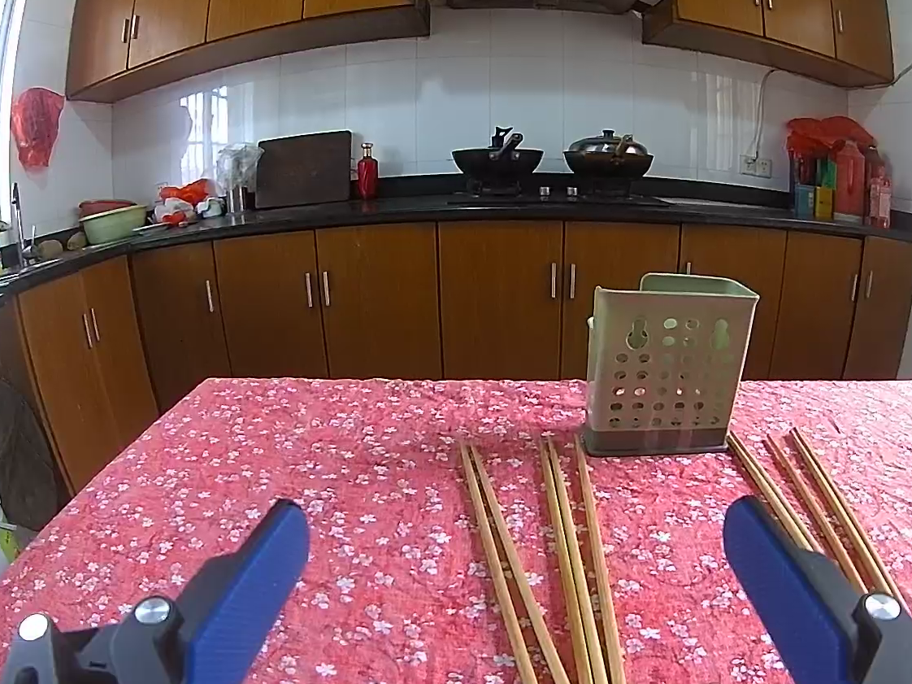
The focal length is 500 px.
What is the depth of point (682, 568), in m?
0.286
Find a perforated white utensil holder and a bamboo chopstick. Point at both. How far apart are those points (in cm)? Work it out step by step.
Perforated white utensil holder: pixel (667, 343), depth ~ 38.0 cm
Bamboo chopstick: pixel (487, 486), depth ~ 36.7 cm
Offset in the image plane ~ 17.7 cm
Depth offset = 38.0 - 36.7 = 1.3 cm
Total distance = sqrt(offset in the image plane**2 + depth offset**2) = sqrt(17.7**2 + 1.3**2) = 17.7 cm
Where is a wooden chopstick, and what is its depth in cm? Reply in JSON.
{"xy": [582, 464], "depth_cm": 39.6}
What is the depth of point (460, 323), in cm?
155.3
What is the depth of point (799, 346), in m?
1.676
